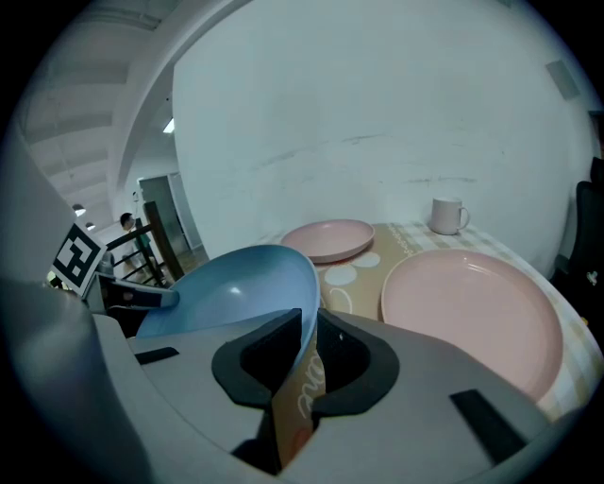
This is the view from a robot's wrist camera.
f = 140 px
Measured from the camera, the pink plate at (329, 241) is 16.1 in away.
